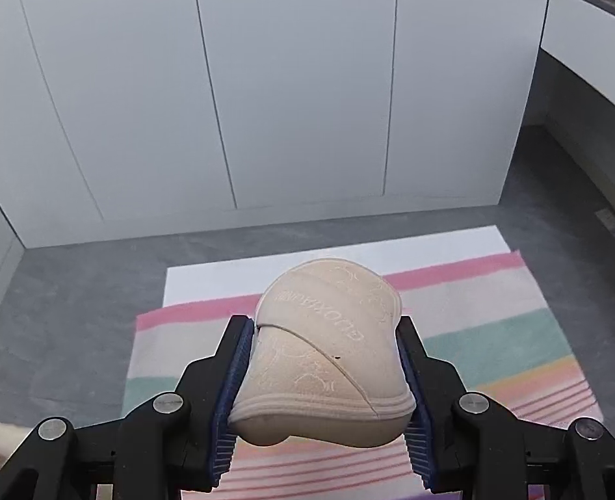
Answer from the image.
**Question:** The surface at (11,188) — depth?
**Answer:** about 109.2cm

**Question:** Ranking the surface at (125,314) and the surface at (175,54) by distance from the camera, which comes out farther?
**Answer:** the surface at (125,314)

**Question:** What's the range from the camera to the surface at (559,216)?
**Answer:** about 126.1cm

